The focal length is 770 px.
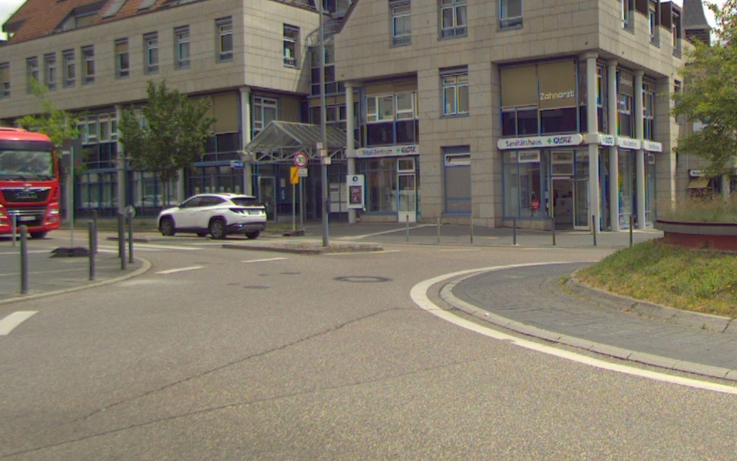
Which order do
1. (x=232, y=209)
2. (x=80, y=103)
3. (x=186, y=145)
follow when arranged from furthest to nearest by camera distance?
1. (x=80, y=103)
2. (x=186, y=145)
3. (x=232, y=209)

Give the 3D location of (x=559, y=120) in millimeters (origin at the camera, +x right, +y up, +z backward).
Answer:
(7967, 4411, -31024)

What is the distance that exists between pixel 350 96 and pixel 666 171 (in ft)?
53.9

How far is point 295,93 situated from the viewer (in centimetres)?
4170

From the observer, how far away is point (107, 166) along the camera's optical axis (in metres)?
46.0

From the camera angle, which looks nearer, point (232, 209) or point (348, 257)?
point (348, 257)

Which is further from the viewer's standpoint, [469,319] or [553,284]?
[553,284]

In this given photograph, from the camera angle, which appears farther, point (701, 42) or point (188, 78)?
point (188, 78)

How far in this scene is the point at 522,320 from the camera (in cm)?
864

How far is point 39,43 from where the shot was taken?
158ft

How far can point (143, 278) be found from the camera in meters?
12.8

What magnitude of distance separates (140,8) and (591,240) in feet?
93.5

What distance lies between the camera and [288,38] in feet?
141

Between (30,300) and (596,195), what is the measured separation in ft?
83.5

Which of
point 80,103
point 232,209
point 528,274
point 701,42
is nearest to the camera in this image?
point 528,274

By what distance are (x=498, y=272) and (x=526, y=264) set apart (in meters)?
1.79

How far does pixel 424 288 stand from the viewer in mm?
11820

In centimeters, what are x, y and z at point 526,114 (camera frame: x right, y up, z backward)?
(675, 474, -3180)

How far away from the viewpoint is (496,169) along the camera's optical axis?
107 feet

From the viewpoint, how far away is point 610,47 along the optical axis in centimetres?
3037

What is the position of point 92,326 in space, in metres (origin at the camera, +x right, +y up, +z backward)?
(-2.81, -0.94, -8.39)

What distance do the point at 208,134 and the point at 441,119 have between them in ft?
44.5

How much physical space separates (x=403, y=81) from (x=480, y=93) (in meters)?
4.53
